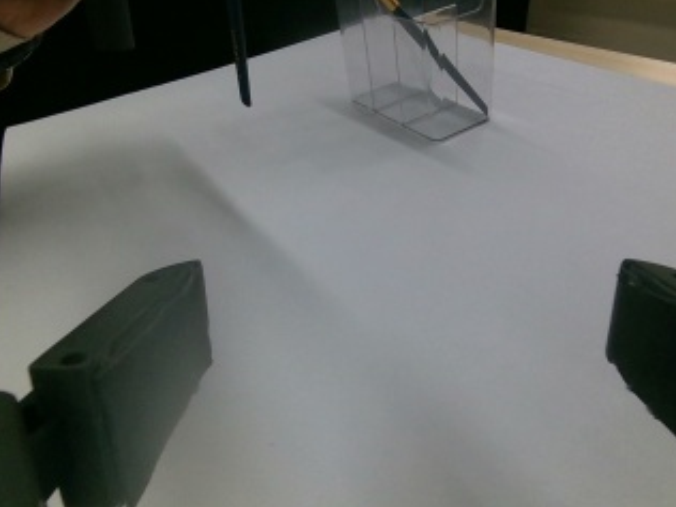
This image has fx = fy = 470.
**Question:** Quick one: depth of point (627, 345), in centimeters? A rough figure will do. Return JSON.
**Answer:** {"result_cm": 8}

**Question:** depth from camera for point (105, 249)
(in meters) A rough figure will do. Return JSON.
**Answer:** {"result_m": 0.31}

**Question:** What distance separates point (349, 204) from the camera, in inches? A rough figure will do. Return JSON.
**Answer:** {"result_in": 12}

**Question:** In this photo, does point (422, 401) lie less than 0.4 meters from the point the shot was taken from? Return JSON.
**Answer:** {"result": true}

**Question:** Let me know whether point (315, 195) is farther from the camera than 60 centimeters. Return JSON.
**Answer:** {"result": false}

